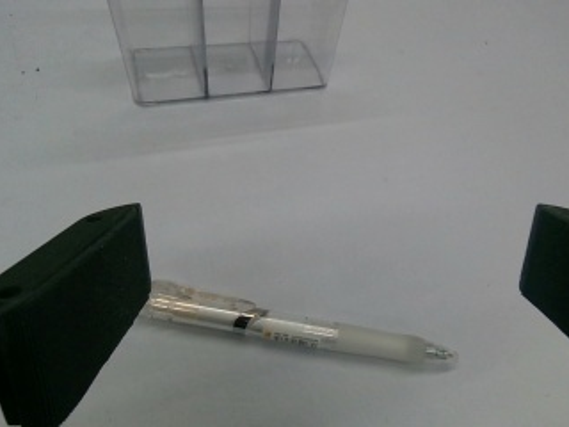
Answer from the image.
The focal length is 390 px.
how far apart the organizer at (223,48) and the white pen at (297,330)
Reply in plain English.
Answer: ~0.165 m
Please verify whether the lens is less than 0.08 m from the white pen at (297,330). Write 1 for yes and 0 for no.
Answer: 0
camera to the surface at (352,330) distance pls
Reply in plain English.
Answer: 0.169 m from the camera.
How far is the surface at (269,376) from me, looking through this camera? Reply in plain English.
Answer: I'd estimate 0.158 m.
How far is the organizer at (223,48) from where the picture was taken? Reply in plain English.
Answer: Roughly 0.229 m.
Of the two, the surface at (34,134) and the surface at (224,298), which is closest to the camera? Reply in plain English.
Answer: Looks like the surface at (224,298).
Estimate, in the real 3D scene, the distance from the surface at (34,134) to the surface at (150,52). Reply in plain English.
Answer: I get 0.077 m.
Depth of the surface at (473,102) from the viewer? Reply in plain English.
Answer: Maybe 0.278 m.
